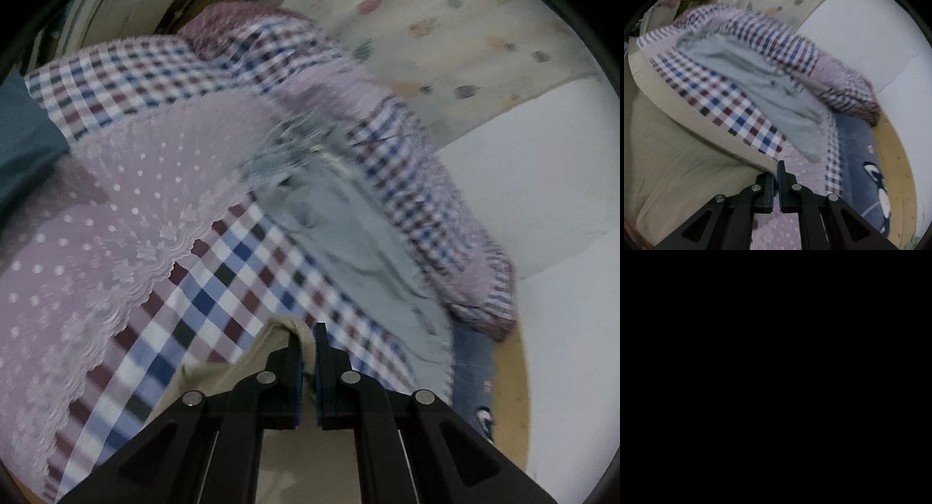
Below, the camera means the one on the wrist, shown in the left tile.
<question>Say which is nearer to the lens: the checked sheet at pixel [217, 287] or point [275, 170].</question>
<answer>the checked sheet at pixel [217, 287]</answer>
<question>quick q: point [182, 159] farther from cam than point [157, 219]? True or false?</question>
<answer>true</answer>
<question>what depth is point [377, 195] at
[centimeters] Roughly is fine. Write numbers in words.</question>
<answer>sixty-seven centimetres</answer>
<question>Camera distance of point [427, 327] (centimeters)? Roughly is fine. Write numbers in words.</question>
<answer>sixty-four centimetres</answer>
